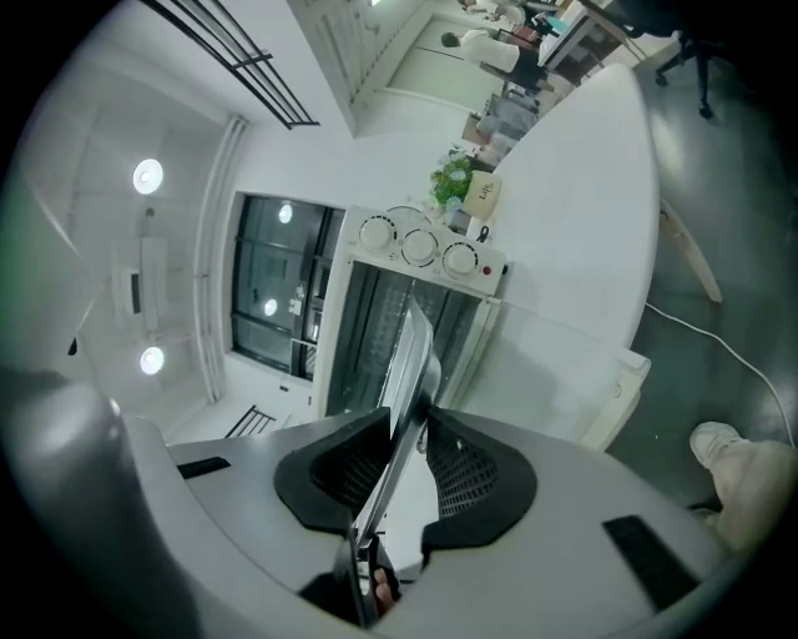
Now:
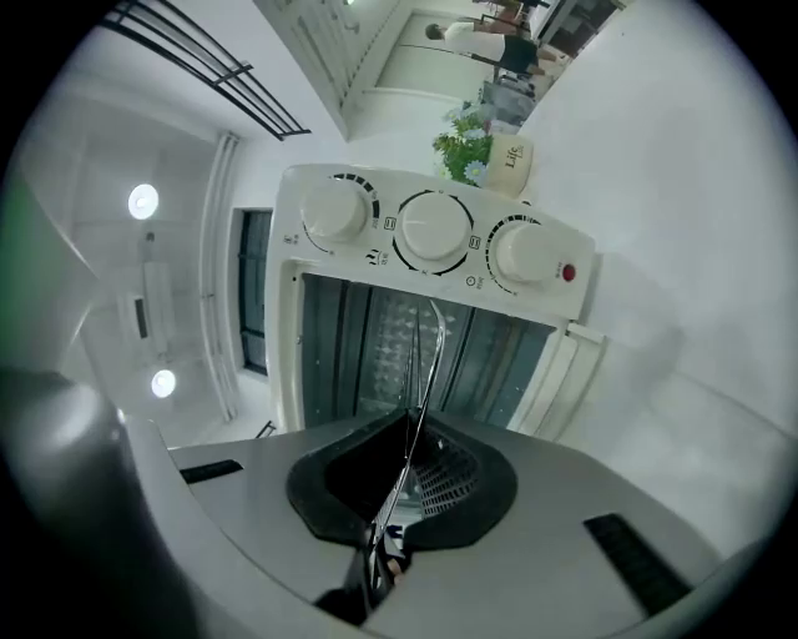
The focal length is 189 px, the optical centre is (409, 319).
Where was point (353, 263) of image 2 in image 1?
[382, 258]
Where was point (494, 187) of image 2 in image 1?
[469, 213]
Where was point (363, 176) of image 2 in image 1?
[390, 218]
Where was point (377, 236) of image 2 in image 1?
[394, 247]
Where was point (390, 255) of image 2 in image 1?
[400, 256]
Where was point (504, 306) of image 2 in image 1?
[450, 284]
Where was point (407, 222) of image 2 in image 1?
[408, 243]
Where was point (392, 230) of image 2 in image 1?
[401, 245]
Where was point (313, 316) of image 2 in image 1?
[352, 284]
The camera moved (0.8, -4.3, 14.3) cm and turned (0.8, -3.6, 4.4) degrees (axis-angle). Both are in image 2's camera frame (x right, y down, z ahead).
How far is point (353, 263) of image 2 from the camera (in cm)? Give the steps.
Match in image 1: (382, 258)
Lens distortion: small
Without the rotation = (382, 258) rotated by (-0.8, 3.6, -4.4) degrees = (390, 263)
Disparity in x = 390 − 353 = 37 px
Pixels from centre = 390 − 409 = -19 px
Depth = (focal length × move right − pixels from centre × move ahead) ÷ disparity = (189 × 0.8 − (-19) × 14.3) ÷ 37 = (151.2 − (-271.7)) ÷ 37 = 422.9 ÷ 37 = 11.4 cm
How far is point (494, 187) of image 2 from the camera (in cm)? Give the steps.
Match in image 1: (469, 213)
Lens distortion: too large to triangulate
Estimated depth ≈ 28.1 cm
